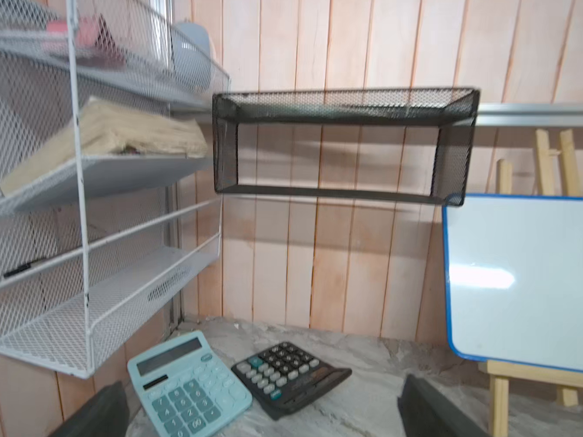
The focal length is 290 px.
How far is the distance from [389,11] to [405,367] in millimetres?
515

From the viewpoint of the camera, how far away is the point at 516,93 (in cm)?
47.8

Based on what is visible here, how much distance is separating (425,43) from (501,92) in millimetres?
134

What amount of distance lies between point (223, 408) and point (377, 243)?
366mm

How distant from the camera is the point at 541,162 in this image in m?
0.415

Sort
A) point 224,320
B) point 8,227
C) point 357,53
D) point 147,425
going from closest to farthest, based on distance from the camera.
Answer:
point 8,227
point 147,425
point 357,53
point 224,320

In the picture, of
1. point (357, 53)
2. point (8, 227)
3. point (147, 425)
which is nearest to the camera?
point (8, 227)

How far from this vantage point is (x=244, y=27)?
0.504 meters

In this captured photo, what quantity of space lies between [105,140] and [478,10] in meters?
0.551

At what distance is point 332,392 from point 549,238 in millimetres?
337

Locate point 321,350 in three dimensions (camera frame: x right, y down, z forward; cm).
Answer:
(4.6, 20.3, 47.8)

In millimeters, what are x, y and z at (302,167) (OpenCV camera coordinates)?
(17, -83, 525)

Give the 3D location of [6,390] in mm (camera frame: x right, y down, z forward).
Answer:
(-290, 164, 264)

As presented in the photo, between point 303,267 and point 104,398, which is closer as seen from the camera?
point 104,398

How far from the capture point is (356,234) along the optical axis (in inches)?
21.99

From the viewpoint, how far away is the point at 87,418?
0.229ft

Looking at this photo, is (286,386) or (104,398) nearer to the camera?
(104,398)

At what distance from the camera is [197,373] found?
0.374 metres

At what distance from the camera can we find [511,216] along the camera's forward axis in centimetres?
41.8

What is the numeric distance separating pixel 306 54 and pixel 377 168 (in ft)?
0.706

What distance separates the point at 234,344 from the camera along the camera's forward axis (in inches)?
18.96

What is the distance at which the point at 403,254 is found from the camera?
55.7 centimetres

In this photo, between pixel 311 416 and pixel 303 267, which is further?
pixel 303 267
